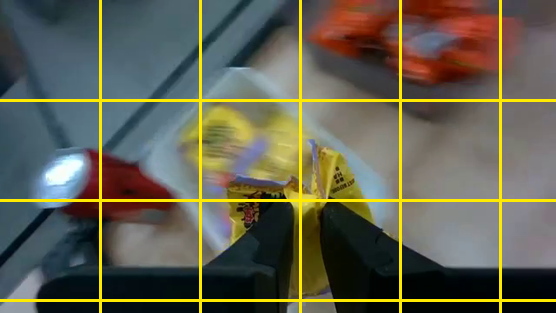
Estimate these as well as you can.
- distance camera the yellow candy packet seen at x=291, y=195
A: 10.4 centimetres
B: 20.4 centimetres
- A
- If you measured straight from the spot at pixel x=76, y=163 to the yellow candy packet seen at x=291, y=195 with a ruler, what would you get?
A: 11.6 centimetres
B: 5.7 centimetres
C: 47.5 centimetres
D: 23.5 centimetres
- D
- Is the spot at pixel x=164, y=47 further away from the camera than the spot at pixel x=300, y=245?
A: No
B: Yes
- B
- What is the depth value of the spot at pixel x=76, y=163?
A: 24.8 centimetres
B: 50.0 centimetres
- A
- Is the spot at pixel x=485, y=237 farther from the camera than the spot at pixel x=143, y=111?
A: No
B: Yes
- A
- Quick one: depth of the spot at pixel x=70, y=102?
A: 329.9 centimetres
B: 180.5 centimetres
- B
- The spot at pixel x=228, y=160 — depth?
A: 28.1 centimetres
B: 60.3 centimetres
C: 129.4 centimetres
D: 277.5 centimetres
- A
